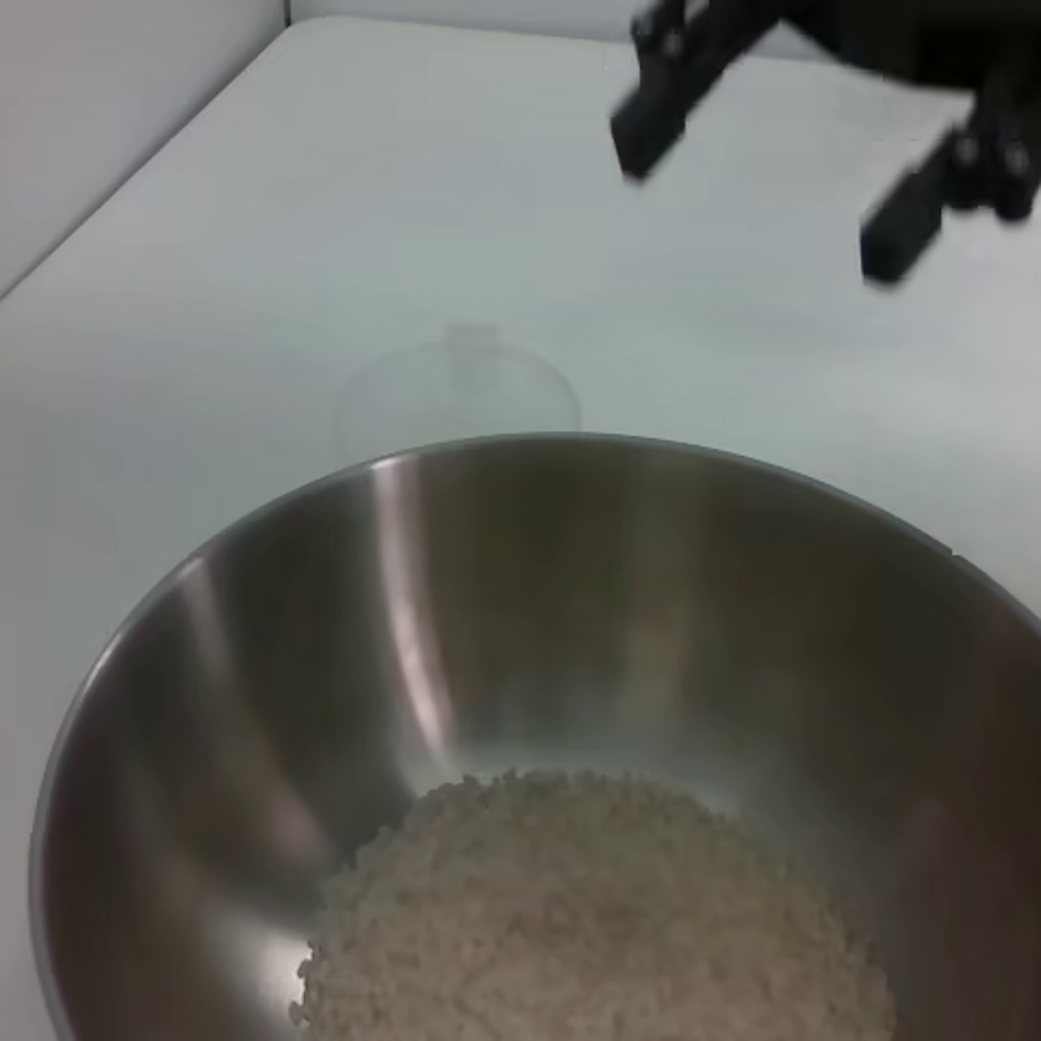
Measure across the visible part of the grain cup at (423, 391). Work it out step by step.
Real span ~ 8.6 cm
Endpoints: (337, 404), (558, 371)
Span in the image = sqrt((558 - 337)**2 + (404 - 371)**2) = 223 px
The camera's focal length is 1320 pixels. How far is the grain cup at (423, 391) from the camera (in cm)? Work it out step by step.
Depth = focal length * real span / span in the image = 1320 * 8.6 / 223 = 50.9 cm
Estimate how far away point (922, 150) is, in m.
0.619
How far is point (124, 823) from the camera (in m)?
0.290
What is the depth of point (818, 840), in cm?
33.7
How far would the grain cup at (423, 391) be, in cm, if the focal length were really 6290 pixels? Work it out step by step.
Depth = focal length * real span / span in the image = 6290 * 8.6 / 223 = 242.6 cm
